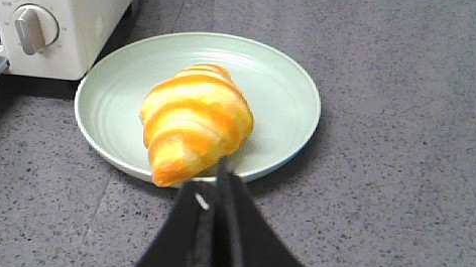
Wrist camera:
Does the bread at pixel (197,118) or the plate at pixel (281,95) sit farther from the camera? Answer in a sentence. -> I think the plate.
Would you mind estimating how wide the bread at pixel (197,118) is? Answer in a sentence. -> That'd be about 0.077 m.
